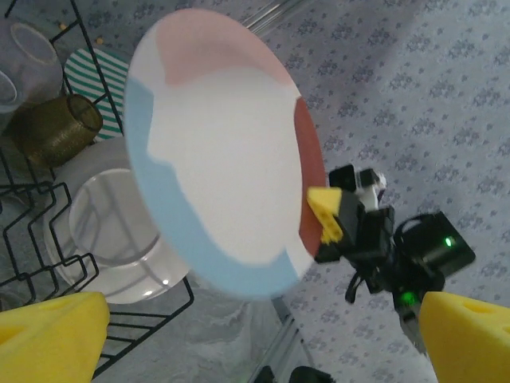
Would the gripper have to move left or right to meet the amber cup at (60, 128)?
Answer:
Left
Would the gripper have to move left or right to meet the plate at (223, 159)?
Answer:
Left
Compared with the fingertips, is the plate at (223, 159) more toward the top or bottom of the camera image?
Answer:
Top
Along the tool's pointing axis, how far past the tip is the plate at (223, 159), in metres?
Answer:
0.174 m
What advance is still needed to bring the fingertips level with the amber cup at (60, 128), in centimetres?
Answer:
27.8 cm
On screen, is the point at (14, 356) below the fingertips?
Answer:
Yes
